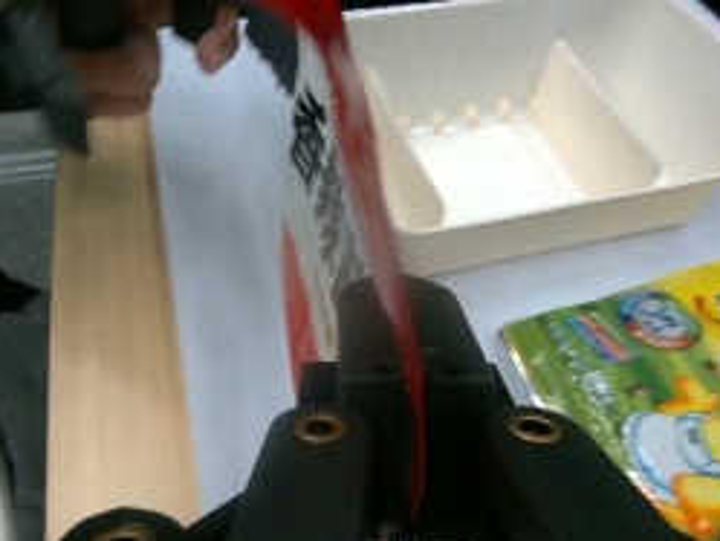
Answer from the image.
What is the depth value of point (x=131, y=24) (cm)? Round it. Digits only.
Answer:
26
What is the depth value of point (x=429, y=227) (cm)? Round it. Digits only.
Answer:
35
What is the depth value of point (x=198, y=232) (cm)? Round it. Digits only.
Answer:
38
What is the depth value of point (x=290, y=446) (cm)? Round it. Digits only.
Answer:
7
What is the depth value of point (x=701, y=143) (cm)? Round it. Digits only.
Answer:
40
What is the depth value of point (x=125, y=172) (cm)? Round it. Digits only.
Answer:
44
